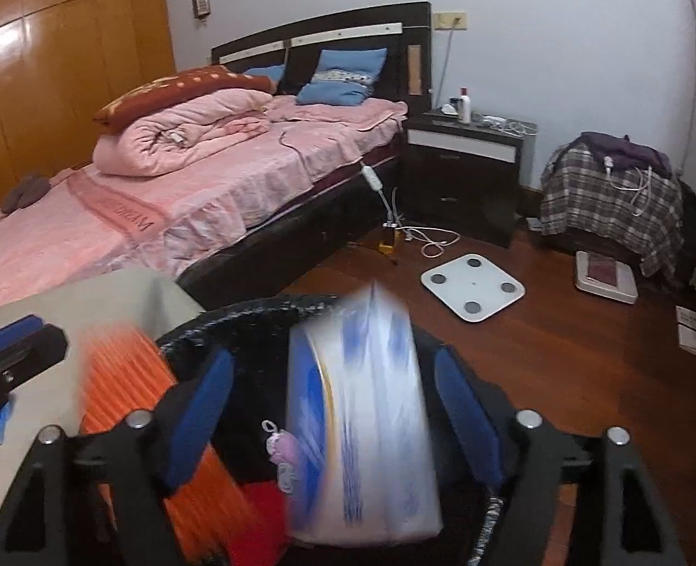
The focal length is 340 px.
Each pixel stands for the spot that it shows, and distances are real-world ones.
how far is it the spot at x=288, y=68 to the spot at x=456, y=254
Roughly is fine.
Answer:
about 1.6 m
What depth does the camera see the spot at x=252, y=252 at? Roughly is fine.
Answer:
about 1.0 m
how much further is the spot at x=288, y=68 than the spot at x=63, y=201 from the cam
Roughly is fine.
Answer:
about 0.8 m
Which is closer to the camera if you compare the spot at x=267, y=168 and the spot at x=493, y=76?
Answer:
the spot at x=267, y=168
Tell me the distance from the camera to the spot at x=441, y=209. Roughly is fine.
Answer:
about 1.4 m
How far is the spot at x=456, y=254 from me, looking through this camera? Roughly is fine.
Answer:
about 1.3 m
